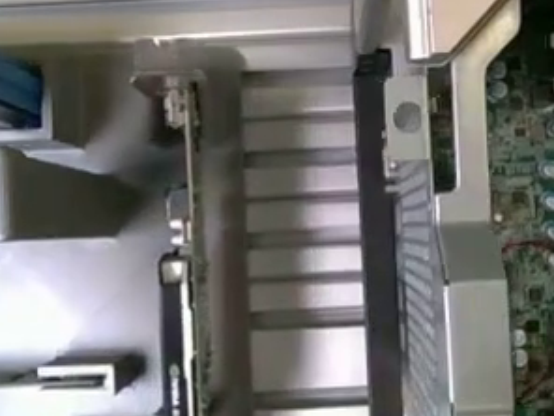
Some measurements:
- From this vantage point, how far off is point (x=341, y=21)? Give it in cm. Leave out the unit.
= 37.2
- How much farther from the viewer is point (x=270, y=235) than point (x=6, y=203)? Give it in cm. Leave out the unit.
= 14.3
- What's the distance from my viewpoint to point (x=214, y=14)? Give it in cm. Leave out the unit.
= 37.7
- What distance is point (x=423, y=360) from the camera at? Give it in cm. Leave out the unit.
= 25.1
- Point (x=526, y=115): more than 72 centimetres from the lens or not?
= no
